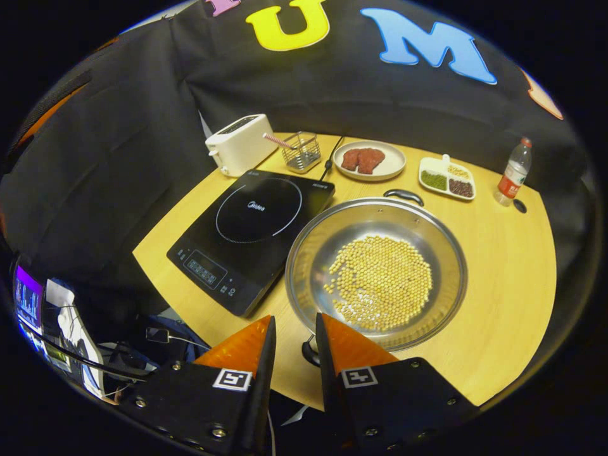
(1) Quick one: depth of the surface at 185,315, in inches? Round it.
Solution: The camera is 13 inches from the surface at 185,315.
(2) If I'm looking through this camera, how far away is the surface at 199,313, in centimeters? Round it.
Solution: 32 centimeters or so.
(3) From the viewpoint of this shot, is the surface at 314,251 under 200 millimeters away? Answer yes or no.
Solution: no
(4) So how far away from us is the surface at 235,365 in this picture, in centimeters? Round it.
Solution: Its depth is about 7 centimeters.
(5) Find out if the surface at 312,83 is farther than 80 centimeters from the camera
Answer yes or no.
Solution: no
